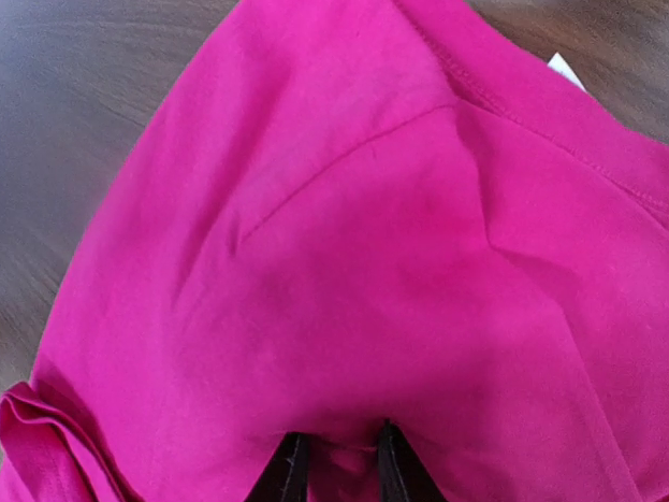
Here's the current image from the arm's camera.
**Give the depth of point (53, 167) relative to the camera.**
15.0 cm.

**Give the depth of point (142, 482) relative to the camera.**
11.0 cm.

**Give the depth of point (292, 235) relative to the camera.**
9.7 cm.

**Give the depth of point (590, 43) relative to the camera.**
8.9 cm.

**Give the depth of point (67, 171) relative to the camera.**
14.6 cm.

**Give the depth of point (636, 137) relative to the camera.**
7.9 cm.

